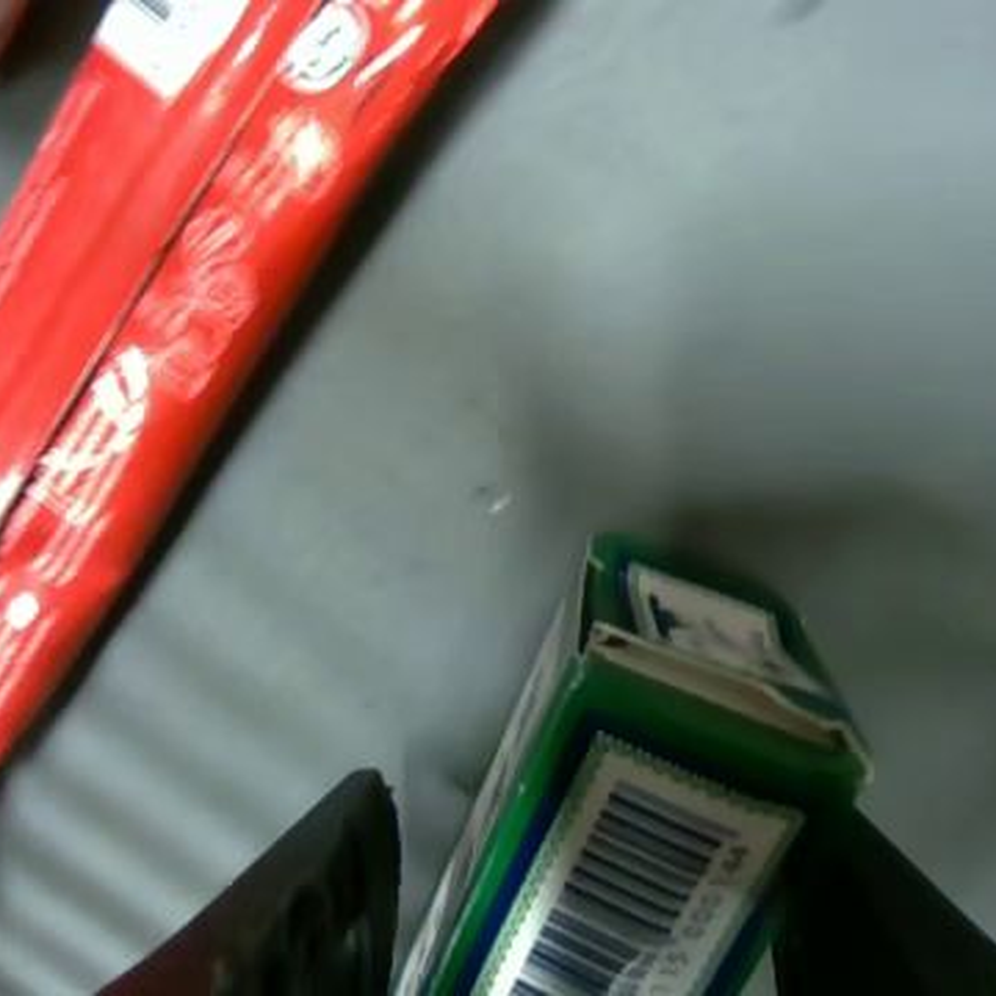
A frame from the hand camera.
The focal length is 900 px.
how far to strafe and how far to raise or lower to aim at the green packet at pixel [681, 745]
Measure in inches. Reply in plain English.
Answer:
0.3 in to the right and 1.0 in up to line up with the green packet at pixel [681, 745].
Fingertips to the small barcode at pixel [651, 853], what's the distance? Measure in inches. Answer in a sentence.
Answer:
I estimate 1.0 in.
